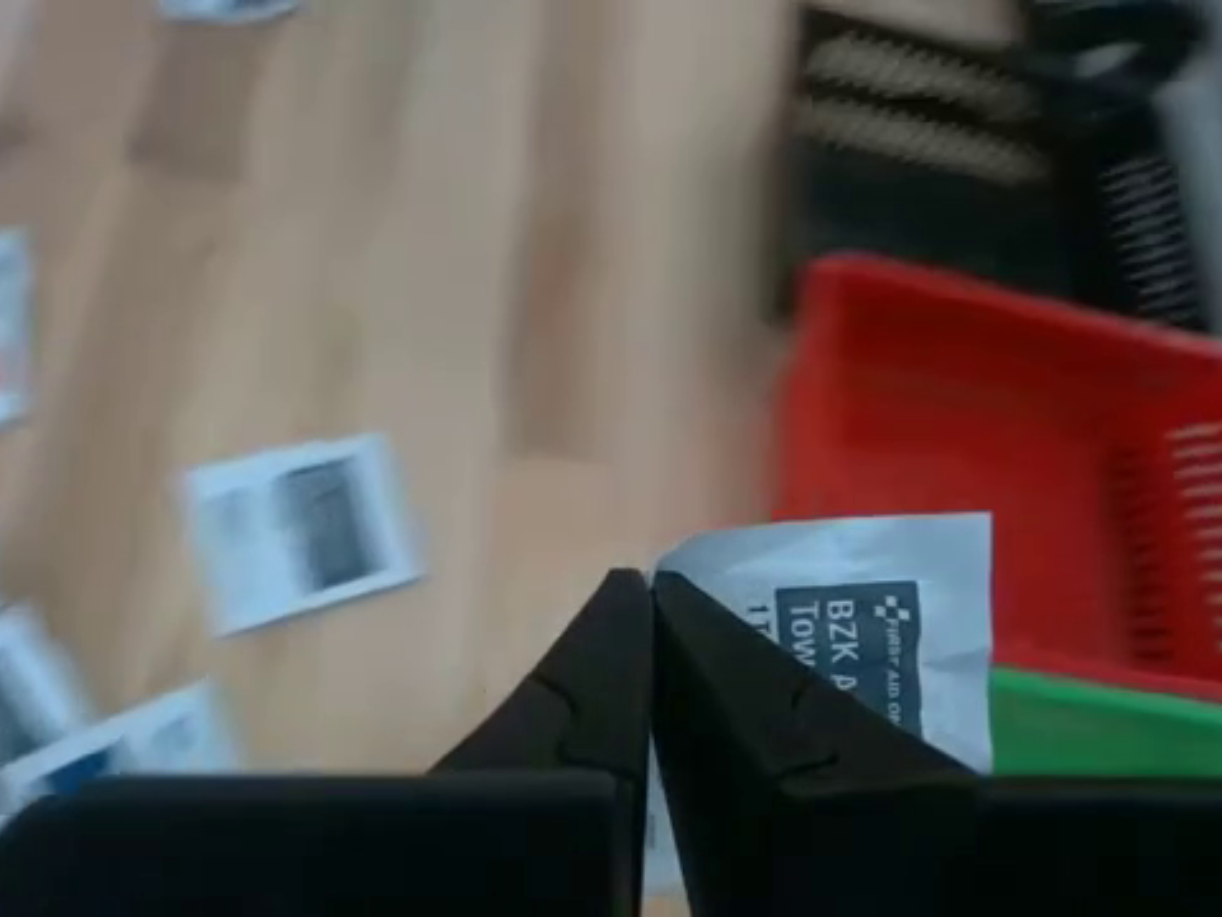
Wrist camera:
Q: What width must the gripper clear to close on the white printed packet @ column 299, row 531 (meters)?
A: Roughly 0.058 meters.
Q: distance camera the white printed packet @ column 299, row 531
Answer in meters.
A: Roughly 0.240 meters.
